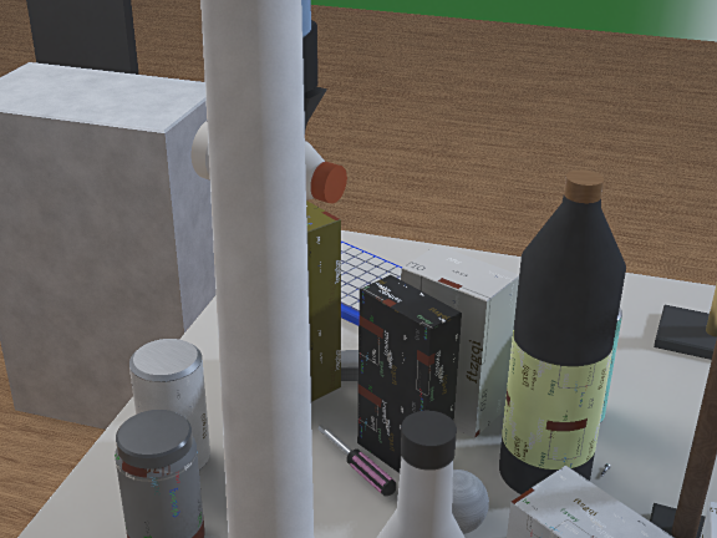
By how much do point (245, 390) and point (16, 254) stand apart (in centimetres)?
174.1

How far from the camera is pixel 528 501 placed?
799mm

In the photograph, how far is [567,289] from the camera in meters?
0.79

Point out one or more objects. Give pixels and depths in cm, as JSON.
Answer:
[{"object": "jar", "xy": [159, 486], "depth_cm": 78.7}, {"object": "box", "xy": [402, 363], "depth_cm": 87.5}, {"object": "screwdriver", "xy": [364, 465], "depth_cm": 92.5}, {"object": "bottle", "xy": [562, 339], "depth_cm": 81.8}]

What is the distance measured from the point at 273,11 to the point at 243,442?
0.20 m

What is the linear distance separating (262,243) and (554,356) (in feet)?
1.48

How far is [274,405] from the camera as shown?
462mm

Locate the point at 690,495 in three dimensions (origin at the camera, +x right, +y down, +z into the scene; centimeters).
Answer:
(27.9, 19.0, 82.0)

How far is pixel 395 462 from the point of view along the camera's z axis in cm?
93.8

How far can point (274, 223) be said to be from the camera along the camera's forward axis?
440 mm

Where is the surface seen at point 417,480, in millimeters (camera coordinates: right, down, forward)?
(32, 115, 531)

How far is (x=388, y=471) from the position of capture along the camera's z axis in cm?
94.3

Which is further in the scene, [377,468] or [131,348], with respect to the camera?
[131,348]

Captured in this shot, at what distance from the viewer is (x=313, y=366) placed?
1.01 m

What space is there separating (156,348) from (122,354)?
4.126 feet

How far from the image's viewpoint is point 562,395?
2.775 feet
